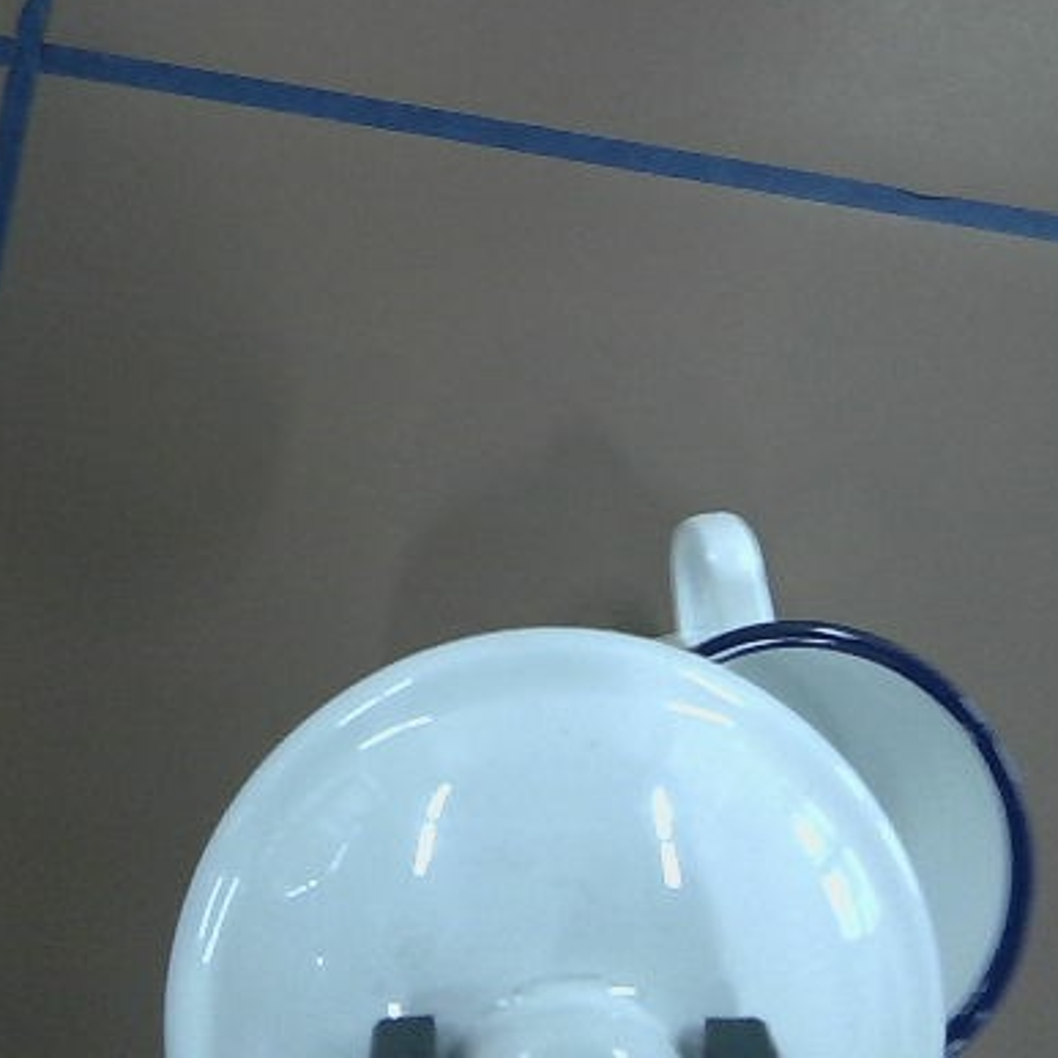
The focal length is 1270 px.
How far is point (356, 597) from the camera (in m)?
0.400
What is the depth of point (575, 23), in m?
0.428
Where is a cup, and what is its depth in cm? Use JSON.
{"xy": [914, 742], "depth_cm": 31.7}
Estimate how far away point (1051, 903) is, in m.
0.404
